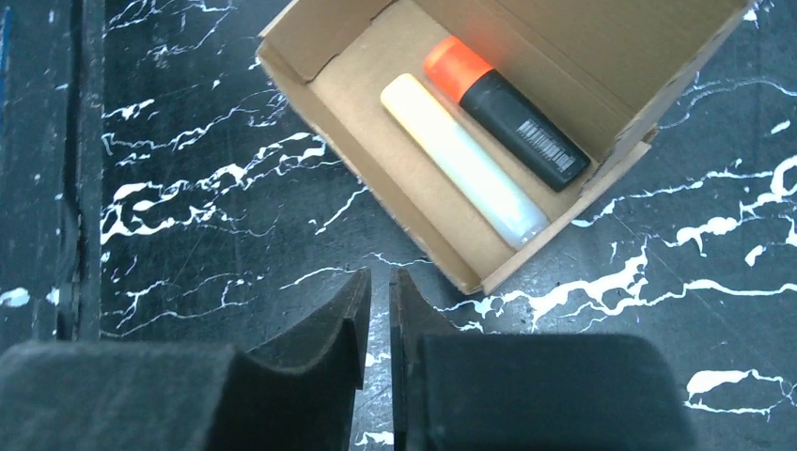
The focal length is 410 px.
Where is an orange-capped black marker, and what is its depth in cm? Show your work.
Location: (461, 72)
Edge pixels: (433, 48), (575, 176)
Span in pixels = √((575 − 433)² + (176 − 48)²) = 191 px
Real span ≈ 10.8 cm
Distance = focal length × real span / span in pixels = 410 × 10.8 / 191 = 23.2 cm
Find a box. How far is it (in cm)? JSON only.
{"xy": [601, 58], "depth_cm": 15.1}
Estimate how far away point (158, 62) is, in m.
0.306
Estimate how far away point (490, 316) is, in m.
0.215
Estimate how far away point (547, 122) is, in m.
0.213
